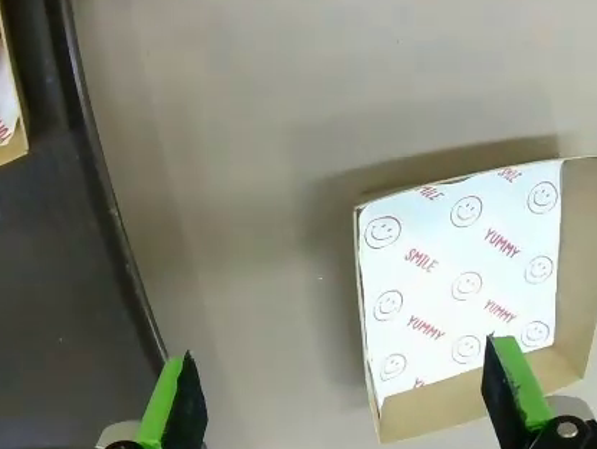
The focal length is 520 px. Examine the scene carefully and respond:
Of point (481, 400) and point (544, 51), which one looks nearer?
point (544, 51)

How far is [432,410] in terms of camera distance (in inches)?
10.84

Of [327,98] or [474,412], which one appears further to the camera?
[474,412]

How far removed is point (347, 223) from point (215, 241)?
6.1 centimetres

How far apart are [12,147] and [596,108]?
271 millimetres

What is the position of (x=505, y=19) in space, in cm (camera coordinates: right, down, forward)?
(9.3, -9.3, 21.0)

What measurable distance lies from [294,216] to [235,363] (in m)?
0.087

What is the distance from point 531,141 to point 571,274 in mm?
84

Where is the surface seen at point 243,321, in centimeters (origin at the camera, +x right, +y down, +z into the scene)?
(-2.7, 4.8, 25.4)

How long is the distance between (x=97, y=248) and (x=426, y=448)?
23.8cm

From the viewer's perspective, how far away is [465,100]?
0.733 feet

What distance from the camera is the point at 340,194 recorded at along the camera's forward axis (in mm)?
234

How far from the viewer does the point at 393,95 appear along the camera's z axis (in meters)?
0.219

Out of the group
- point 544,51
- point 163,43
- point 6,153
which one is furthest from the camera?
point 544,51

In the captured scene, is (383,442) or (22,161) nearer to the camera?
(22,161)

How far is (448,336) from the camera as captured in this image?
278 mm

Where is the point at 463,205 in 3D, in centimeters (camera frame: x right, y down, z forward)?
(8.0, -0.9, 24.4)

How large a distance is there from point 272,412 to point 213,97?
0.175 metres

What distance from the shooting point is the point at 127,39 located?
19.5 centimetres

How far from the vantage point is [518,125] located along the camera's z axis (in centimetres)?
23.2

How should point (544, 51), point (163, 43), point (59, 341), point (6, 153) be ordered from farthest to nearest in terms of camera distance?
point (59, 341)
point (544, 51)
point (163, 43)
point (6, 153)

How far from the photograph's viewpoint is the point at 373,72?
0.701 feet

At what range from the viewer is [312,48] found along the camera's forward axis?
20.6cm
